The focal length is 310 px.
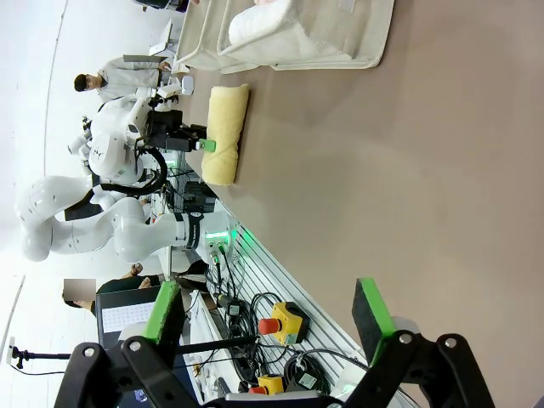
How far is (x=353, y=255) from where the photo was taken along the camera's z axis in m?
0.361

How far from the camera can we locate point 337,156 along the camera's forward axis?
38.9cm

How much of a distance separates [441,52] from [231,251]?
901mm

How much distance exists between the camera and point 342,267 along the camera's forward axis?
0.378m

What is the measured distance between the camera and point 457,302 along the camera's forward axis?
0.236 m

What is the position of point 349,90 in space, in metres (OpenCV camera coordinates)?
(0.098, -0.153, 0.368)

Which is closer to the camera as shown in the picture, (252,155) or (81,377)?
(81,377)

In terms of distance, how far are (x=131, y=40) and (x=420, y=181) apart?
4.090 meters

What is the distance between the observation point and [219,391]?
3.606 ft

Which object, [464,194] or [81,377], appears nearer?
[81,377]

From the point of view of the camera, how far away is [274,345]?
0.791m

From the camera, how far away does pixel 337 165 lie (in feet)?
1.275

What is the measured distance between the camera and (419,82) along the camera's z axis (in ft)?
0.900

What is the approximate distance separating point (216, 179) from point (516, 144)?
1.878 ft

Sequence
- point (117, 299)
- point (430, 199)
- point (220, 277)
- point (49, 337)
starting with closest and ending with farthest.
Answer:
point (430, 199)
point (220, 277)
point (117, 299)
point (49, 337)

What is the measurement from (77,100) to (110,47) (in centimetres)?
78.1

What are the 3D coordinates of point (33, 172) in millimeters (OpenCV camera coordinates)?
(-3113, -486, 3142)

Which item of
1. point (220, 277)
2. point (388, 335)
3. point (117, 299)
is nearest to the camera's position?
point (388, 335)

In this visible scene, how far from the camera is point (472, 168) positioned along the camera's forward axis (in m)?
0.229

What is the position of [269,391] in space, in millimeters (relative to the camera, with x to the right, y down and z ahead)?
(-10, 463, 698)

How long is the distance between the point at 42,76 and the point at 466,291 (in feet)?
14.068

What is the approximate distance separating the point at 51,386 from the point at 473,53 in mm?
3396

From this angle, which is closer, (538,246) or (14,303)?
(538,246)
